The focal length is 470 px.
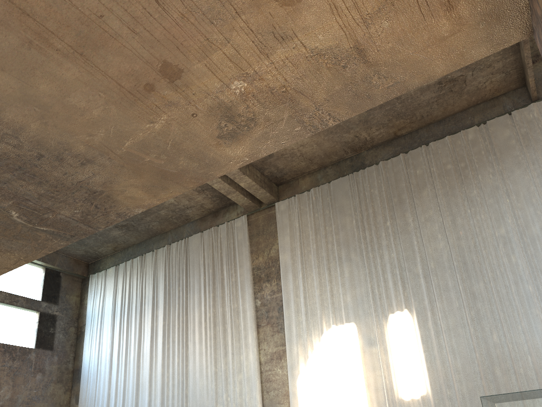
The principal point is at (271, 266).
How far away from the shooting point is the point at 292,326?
12.8 metres

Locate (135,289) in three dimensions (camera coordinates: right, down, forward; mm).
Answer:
(-4907, 816, 16811)

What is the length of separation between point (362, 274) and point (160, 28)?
384 inches

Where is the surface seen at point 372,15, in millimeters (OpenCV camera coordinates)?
(652, -1614, 2991)

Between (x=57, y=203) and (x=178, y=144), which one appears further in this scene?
(x=57, y=203)

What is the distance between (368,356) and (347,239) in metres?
3.24

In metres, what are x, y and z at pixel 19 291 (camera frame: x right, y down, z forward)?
(-21.82, 2.19, 40.40)

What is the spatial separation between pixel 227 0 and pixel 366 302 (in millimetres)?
9683

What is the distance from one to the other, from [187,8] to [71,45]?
2.71 ft

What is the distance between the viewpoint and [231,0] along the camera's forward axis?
2833 millimetres

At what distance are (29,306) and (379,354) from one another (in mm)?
12609

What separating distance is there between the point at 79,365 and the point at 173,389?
5.21 m

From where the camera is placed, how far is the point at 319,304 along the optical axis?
1245cm

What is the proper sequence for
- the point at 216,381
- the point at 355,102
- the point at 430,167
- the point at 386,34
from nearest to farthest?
1. the point at 386,34
2. the point at 355,102
3. the point at 430,167
4. the point at 216,381

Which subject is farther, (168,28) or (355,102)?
(355,102)

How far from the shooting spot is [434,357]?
1051 cm

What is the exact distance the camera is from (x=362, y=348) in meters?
11.5

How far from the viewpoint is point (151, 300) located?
16.1 m

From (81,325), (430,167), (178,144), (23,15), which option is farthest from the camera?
(81,325)

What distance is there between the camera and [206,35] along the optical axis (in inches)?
120

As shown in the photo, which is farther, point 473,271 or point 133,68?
point 473,271

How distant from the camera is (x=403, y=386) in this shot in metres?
10.7

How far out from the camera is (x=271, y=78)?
342 cm
